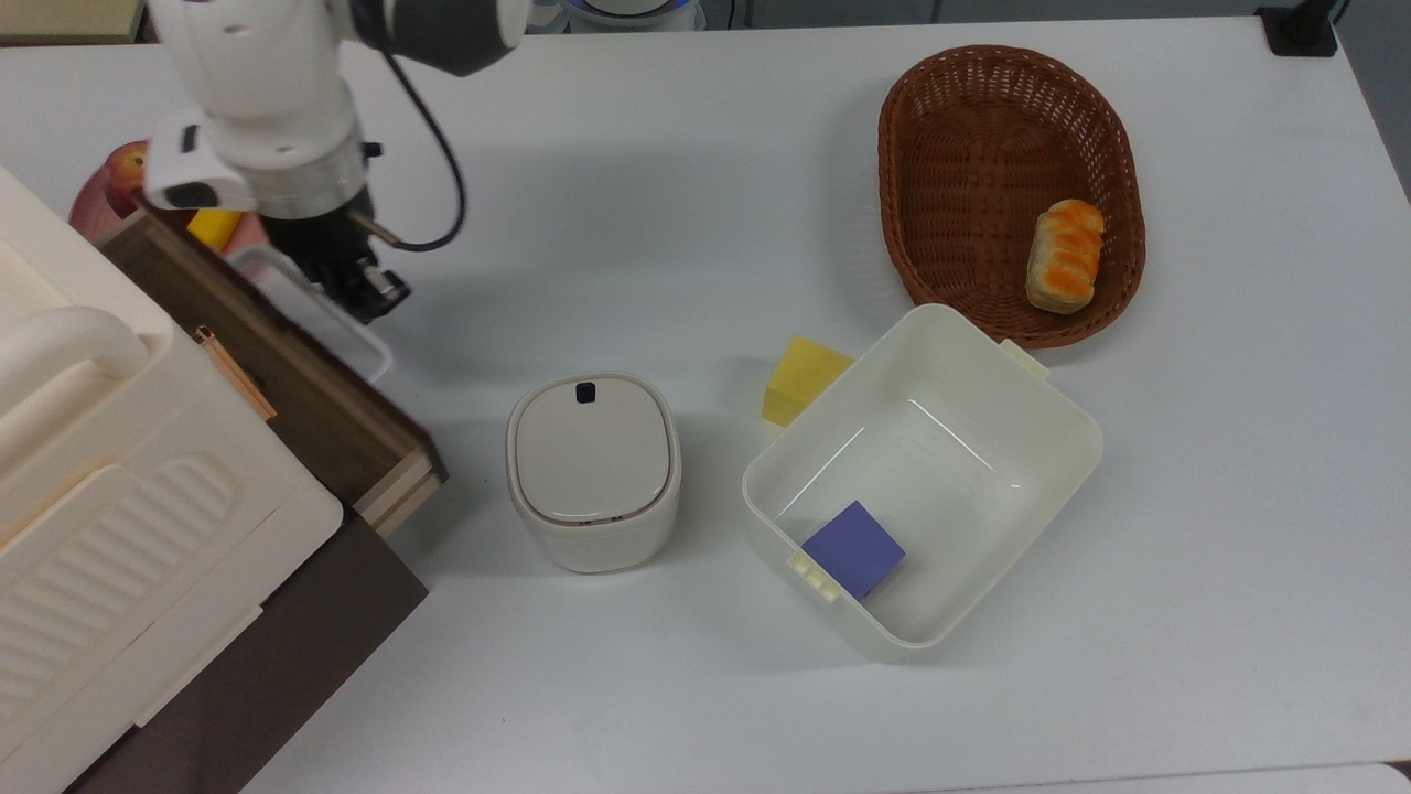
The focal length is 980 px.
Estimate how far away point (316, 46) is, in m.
0.528
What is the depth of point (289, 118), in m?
0.545
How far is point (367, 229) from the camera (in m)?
0.674
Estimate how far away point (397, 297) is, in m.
0.706
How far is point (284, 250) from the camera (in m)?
0.658
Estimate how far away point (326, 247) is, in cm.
65.3
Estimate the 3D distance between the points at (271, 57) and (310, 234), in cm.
15.2
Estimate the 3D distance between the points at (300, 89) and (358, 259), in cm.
16.5
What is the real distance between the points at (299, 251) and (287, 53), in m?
0.172
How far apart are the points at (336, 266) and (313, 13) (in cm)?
21.8
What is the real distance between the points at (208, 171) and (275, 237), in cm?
7.3
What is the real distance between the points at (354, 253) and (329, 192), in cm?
7.5
